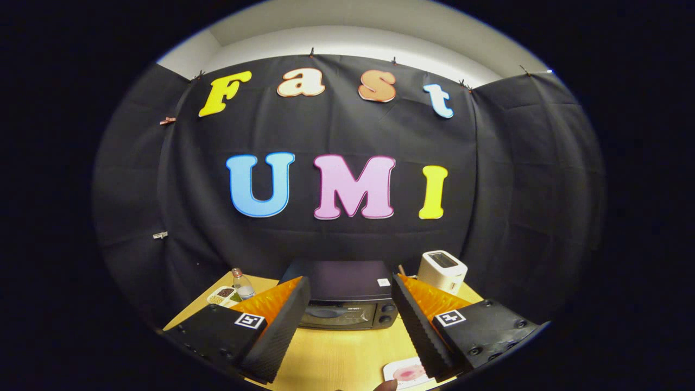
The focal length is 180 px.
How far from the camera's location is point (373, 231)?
27.38 inches

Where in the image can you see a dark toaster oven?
(345, 296)

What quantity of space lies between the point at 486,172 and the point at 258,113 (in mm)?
1150

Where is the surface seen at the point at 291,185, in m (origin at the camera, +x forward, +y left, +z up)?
(0.635, 0.232, 0.052)

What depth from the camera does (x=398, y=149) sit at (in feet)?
2.199

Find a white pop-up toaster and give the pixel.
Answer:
(442, 271)

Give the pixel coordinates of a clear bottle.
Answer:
(242, 284)

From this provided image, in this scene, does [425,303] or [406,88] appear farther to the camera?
[406,88]

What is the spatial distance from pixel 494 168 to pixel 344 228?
87.1 cm

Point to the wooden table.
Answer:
(336, 353)

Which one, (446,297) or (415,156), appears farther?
(415,156)

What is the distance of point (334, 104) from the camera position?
0.611 metres

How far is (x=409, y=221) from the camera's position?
0.711 m

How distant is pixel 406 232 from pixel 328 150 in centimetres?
50.1

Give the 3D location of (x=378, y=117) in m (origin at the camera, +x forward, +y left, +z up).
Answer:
(0.646, -0.108, 0.377)

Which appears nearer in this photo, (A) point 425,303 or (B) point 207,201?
(A) point 425,303

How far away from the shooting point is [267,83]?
0.557m

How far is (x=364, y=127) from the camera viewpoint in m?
0.640

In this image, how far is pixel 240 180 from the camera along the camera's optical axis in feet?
1.976

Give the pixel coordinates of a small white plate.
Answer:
(407, 373)

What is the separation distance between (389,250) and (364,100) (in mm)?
740

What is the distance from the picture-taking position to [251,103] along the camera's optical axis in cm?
56.3
